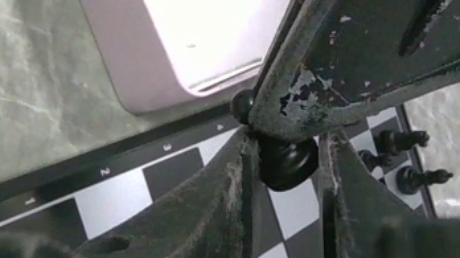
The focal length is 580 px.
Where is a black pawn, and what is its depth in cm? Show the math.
Position in the image: (395, 143)
Edge pixels: (376, 142), (427, 142)
Size in the image = 427 - 376 = 51 px
True size: about 3.3 cm
Distance from the camera = focal length * true size / size in the image = 580 * 3.3 / 51 = 37.5 cm
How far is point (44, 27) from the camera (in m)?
0.25
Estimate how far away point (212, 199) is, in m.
0.09
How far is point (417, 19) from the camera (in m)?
0.12
